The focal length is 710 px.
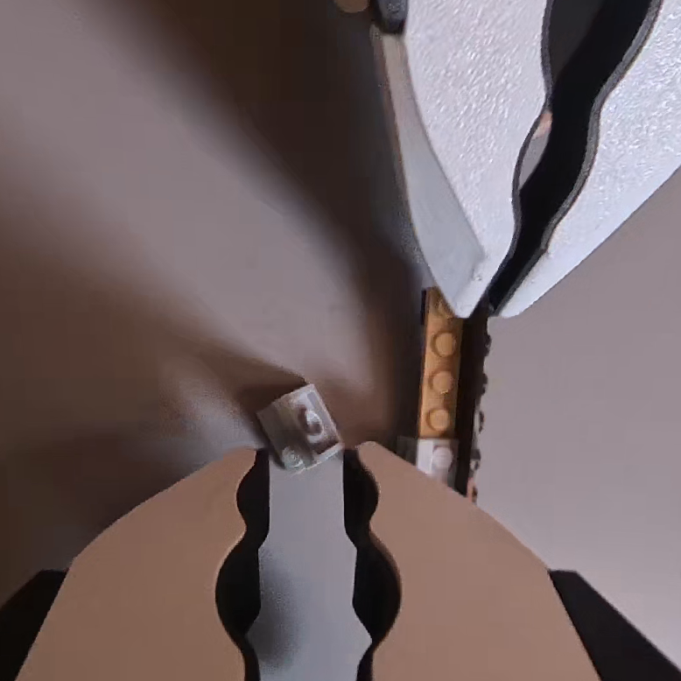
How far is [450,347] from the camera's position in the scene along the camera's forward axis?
0.161m

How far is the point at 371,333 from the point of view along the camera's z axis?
16.7cm

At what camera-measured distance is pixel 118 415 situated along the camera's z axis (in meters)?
0.151

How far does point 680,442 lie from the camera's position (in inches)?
7.00

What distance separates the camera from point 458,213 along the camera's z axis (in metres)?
0.132

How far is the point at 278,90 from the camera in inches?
6.88

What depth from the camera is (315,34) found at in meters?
0.179
